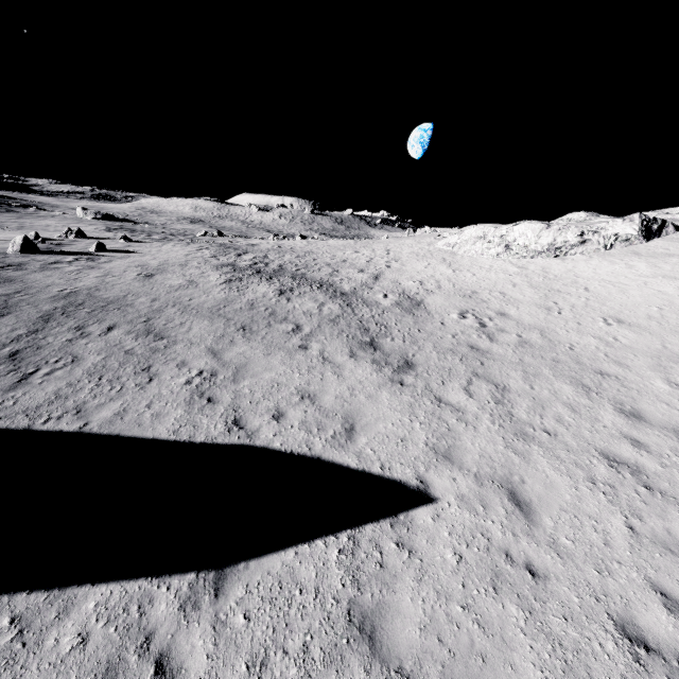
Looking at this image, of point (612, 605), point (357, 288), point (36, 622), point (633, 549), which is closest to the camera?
point (36, 622)

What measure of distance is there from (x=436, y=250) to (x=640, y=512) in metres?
26.9

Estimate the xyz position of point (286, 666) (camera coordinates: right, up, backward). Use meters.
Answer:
(-0.70, -4.38, -4.54)

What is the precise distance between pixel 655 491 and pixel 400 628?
650 centimetres

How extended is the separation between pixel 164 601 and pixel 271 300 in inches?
535

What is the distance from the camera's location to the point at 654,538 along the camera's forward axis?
643 centimetres

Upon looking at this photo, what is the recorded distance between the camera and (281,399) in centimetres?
986

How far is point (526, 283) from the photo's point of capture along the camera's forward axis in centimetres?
2003

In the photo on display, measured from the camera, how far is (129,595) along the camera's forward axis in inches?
204

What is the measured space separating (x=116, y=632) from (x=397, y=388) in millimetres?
8130

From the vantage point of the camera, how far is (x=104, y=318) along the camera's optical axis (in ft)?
44.2

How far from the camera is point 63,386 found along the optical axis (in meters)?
9.48

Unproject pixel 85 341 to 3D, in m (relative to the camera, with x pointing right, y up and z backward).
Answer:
(-8.80, -0.06, -11.76)

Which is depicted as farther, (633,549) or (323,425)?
(323,425)

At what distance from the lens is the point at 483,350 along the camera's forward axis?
1312cm

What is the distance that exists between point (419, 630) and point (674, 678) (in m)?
3.43

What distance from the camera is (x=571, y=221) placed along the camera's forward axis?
39.8 m

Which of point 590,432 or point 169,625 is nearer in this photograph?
point 169,625

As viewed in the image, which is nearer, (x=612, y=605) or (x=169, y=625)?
(x=169, y=625)

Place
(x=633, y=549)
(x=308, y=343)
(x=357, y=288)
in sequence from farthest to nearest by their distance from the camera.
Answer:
(x=357, y=288)
(x=308, y=343)
(x=633, y=549)

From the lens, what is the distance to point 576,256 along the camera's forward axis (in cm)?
2288

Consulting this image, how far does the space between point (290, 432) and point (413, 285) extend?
14.7 m

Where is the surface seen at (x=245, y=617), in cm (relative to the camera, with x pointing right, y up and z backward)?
(-139, -413, -503)
